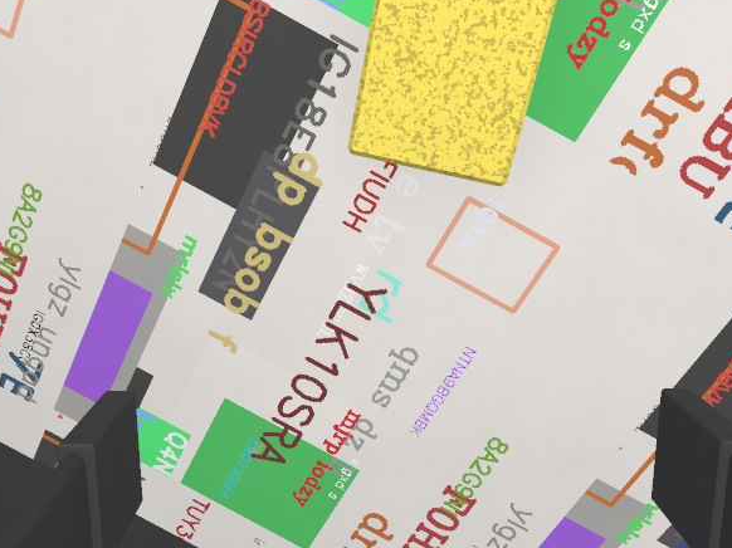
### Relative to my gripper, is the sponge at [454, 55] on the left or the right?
right

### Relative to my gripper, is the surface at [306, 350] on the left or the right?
left

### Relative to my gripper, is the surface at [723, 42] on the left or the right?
right

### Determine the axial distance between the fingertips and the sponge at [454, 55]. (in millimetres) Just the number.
106

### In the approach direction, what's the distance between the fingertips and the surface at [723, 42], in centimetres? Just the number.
12.3

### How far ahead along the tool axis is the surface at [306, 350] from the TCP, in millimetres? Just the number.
168

